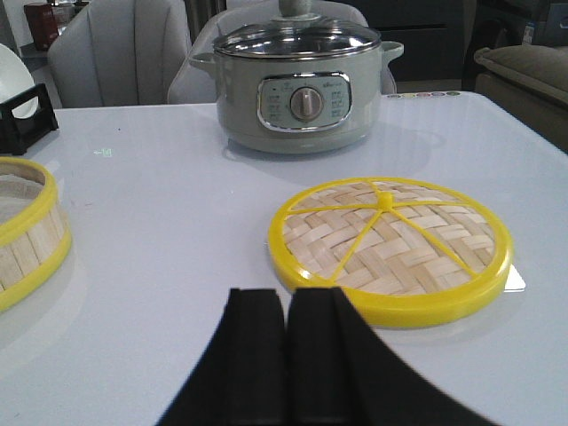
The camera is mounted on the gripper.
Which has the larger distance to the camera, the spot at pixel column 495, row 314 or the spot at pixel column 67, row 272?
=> The spot at pixel column 67, row 272
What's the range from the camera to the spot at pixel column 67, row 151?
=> 67.4 centimetres
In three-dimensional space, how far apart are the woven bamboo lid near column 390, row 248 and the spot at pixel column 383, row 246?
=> 0.6 centimetres
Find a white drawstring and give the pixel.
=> Not in view
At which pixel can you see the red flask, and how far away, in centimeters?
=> Red flask not visible
